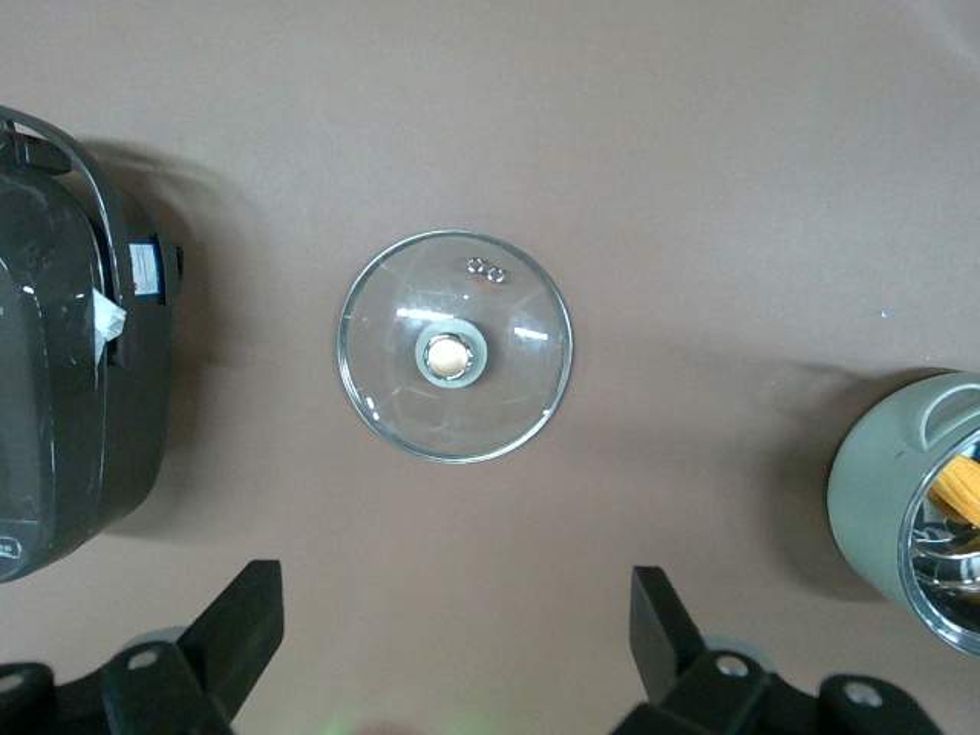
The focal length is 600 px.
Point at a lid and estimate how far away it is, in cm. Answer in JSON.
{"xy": [455, 346], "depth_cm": 56.2}
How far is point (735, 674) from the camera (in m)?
0.103
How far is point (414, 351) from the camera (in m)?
0.617
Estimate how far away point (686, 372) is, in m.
0.614
